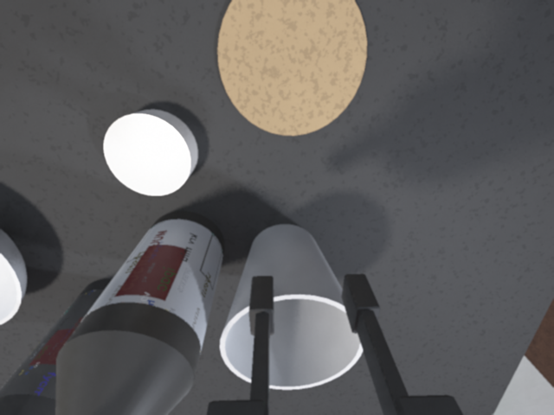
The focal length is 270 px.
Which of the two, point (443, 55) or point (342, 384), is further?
point (342, 384)

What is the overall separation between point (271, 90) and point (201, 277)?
0.139 metres

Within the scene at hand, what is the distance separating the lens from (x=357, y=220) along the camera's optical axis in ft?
0.795

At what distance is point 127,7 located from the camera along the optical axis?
16.6 centimetres

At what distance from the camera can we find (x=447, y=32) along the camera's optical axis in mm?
177

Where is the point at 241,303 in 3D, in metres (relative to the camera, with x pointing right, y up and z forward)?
(-0.021, -0.058, 0.158)

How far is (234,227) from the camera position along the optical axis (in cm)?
24.2

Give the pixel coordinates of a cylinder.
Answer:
[151, 151]

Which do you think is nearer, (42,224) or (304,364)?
(304,364)

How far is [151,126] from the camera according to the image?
0.177 metres

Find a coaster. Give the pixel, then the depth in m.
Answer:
(292, 60), 0.178 m

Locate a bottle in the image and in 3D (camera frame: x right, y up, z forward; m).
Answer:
[144,324], at (-0.065, -0.058, 0.132)

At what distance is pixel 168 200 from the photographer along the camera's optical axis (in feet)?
0.744

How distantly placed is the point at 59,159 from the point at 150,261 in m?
0.121

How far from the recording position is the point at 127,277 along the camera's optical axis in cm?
15.9

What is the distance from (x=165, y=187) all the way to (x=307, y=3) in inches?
6.06

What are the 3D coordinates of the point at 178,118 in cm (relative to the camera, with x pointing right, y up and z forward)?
(-7.3, 6.6, 19.7)

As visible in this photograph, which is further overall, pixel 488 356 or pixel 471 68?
pixel 488 356

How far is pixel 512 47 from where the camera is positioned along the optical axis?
0.183 m

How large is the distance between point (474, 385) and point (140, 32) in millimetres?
553

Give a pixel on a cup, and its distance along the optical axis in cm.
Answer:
(300, 325), 22.3 cm
